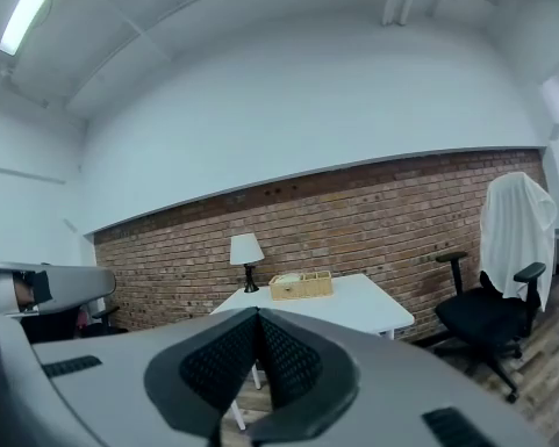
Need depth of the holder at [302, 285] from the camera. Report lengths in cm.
Close to 82.0 centimeters.

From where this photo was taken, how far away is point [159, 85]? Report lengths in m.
It's 1.271 meters away.

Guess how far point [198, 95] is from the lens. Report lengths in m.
The camera is 1.191 meters from point [198, 95].

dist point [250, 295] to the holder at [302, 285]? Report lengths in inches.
13.2 inches

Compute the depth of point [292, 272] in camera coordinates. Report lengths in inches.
Around 46.2 inches.

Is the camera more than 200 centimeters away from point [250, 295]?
no

